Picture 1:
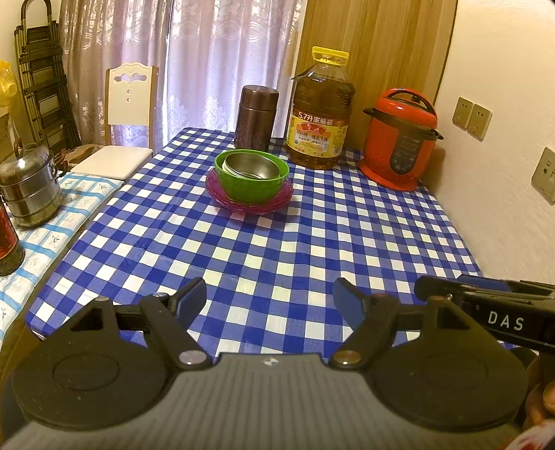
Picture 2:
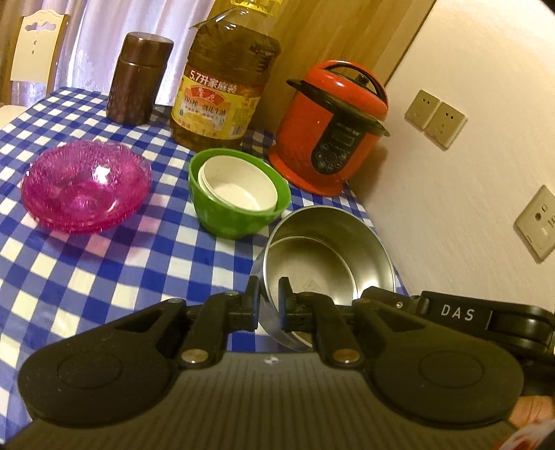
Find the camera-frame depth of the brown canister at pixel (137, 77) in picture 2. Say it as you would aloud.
Sixteen inches.
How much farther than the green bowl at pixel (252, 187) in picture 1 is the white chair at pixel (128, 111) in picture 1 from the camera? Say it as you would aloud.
Thirty-three inches.
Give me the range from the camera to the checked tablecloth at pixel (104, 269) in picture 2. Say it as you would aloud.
Ten inches.
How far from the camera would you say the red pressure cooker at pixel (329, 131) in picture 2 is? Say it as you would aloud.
Eighteen inches.
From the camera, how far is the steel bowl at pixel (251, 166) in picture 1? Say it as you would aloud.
Twenty-two inches.
